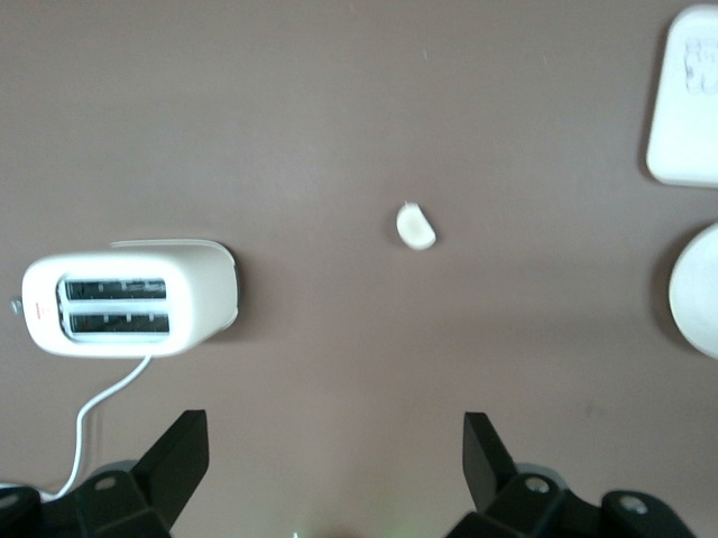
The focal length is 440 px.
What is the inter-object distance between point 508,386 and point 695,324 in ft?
0.90

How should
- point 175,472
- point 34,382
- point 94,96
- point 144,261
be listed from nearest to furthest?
point 175,472, point 144,261, point 94,96, point 34,382

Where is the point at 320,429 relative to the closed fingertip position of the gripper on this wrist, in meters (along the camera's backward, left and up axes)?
(-0.530, 0.057, -0.187)

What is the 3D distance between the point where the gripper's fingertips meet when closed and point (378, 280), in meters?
0.49

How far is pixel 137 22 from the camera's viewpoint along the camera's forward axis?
623 mm

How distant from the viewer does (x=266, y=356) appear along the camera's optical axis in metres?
0.68

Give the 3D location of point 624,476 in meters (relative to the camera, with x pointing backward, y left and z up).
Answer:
(-0.668, -0.406, -0.315)

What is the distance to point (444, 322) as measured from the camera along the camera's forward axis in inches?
25.75

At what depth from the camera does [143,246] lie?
0.65 m

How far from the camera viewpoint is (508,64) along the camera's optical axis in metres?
0.59

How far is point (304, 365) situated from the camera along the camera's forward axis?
2.233 ft

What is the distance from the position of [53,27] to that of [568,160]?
0.77 m

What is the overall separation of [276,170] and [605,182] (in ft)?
1.54

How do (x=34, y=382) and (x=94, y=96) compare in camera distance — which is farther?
(x=34, y=382)

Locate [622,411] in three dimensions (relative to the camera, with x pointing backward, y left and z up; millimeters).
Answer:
(-654, -394, -210)

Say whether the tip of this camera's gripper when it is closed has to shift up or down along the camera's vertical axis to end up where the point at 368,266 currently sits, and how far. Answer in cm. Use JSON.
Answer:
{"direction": "up", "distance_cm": 7.4}

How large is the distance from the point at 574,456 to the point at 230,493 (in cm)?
56.0

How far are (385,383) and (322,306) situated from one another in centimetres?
15.5

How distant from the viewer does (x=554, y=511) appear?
0.315 ft

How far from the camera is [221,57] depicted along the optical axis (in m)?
0.62

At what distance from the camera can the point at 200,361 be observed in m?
0.69

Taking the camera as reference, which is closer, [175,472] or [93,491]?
[93,491]

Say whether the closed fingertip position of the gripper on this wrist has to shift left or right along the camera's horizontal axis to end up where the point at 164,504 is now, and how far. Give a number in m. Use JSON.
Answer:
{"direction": "left", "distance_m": 0.046}

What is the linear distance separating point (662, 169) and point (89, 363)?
36.09 inches

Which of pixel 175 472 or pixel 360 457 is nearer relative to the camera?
pixel 175 472

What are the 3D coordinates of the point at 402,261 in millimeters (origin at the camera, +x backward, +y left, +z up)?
(-646, -59, 18)

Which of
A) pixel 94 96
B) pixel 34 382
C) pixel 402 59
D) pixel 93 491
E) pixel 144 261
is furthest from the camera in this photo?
pixel 34 382
